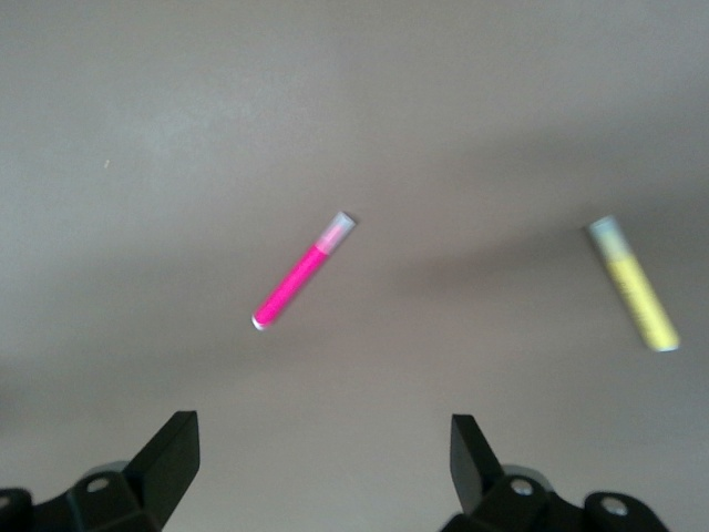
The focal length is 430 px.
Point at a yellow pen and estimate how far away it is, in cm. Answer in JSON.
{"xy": [633, 285], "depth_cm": 35.7}
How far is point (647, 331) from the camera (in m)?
0.371
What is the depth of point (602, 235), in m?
0.347
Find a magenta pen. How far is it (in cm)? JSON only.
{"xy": [301, 275], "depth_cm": 37.8}
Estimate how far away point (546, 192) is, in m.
0.343
